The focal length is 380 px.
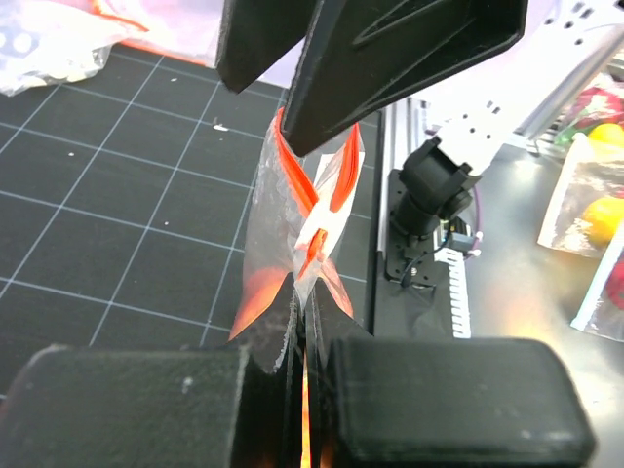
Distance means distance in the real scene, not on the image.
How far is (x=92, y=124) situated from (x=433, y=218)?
49.8cm

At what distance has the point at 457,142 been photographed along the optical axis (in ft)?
1.385

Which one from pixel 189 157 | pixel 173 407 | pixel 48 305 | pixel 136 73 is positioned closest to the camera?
pixel 173 407

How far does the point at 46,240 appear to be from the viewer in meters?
0.442

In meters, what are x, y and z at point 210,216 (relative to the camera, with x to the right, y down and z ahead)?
(-0.136, -0.025, 0.505)

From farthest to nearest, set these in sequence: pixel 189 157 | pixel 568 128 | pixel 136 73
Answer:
pixel 568 128
pixel 136 73
pixel 189 157

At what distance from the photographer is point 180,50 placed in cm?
67.1

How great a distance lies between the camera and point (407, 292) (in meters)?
0.503

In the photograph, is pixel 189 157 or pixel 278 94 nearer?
pixel 189 157

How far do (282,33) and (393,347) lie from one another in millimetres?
152

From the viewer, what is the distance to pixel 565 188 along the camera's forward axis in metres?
0.627

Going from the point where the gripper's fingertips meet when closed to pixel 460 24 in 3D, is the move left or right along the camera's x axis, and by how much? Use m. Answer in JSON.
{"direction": "right", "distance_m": 0.051}

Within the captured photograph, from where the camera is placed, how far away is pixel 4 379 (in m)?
0.360

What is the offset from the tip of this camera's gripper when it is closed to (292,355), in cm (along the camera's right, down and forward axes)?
(-0.1, 0.4, -7.7)

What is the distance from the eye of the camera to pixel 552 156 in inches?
28.69

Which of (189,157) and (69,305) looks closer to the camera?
(69,305)

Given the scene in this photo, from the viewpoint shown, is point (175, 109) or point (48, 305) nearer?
point (48, 305)

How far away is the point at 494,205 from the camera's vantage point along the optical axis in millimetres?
628

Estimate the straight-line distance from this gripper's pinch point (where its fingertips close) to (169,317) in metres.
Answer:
0.324

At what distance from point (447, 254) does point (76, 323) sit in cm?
47.3

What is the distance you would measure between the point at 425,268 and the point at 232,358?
0.512m

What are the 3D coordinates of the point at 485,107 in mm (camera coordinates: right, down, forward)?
(181, -135, 399)

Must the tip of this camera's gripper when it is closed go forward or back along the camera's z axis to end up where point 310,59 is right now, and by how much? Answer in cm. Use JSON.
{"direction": "back", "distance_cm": 4.2}

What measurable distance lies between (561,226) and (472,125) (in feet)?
1.010

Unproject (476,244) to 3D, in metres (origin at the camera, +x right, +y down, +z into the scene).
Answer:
(0.242, 0.012, 0.565)

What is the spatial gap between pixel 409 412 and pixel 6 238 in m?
0.539

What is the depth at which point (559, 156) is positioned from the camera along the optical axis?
28.72 inches
